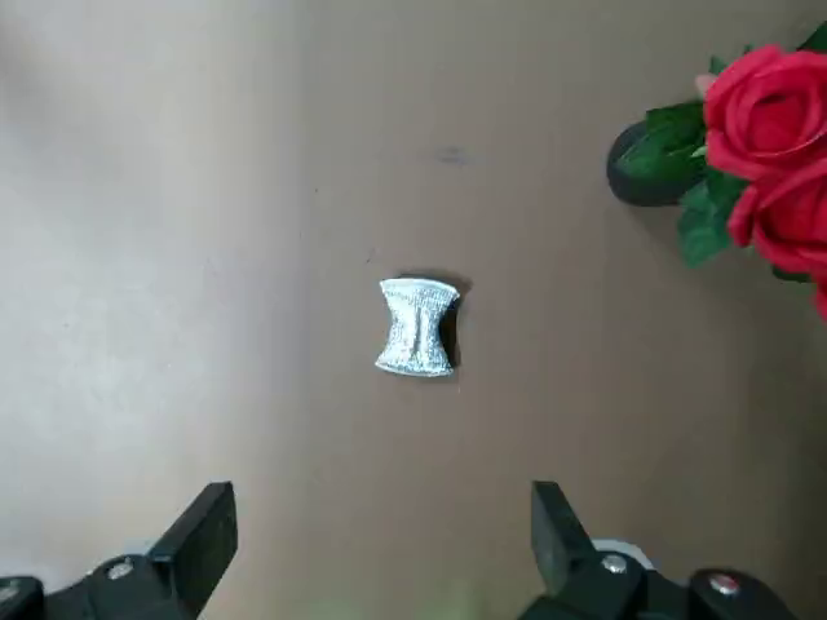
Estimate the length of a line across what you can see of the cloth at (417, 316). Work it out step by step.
Actual span ≈ 11.4 cm
Edge pixels: (413, 374), (420, 279)
Apparent span = √((420 - 413)² + (374 - 279)²) = 95 px
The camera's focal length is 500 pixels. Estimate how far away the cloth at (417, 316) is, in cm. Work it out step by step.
Distance from the camera = focal length × actual span / apparent span = 500 × 11.4 / 95 = 60.0 cm
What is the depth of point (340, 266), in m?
0.599
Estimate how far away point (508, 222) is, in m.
0.589
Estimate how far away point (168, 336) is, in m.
0.613
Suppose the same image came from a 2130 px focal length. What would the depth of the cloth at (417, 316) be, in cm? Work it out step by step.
Distance from the camera = focal length × actual span / apparent span = 2130 × 11.4 / 95 = 255.6 cm
